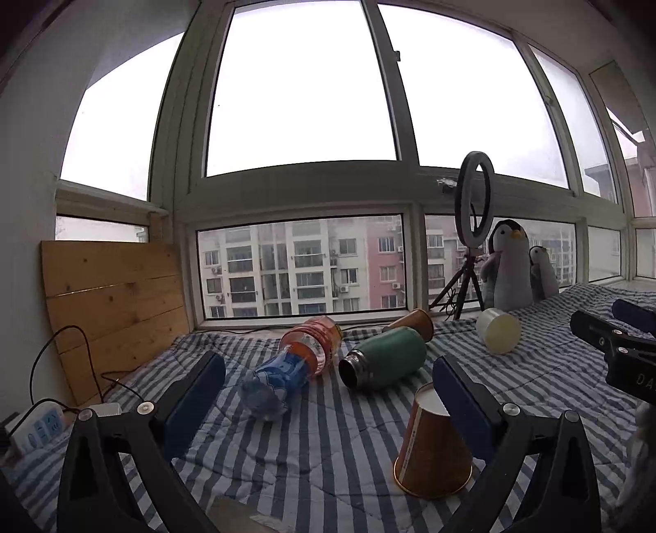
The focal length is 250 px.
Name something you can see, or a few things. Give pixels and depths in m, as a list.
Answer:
- bed [328, 442]: 0.221 m
- paper cup [432, 447]: 0.136 m

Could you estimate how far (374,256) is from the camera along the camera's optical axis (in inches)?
28.95

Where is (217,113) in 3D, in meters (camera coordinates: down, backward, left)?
(-0.545, -0.638, 0.368)

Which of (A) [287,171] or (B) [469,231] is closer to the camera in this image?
(B) [469,231]

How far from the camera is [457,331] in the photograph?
508mm

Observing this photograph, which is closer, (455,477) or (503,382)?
(455,477)

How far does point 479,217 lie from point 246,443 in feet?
2.50

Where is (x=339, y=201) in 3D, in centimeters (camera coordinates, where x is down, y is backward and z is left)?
(-20.7, -65.1, -2.7)

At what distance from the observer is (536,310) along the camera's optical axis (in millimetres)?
526

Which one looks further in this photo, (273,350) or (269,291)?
(269,291)

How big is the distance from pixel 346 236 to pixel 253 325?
373mm

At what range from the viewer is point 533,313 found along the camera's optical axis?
0.52 m

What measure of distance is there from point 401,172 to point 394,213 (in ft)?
0.40

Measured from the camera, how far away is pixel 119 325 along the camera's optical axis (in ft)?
1.22

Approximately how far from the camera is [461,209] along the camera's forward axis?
0.48m

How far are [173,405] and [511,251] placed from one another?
810mm

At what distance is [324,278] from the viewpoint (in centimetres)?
74.2

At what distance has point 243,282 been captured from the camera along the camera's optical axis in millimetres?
736
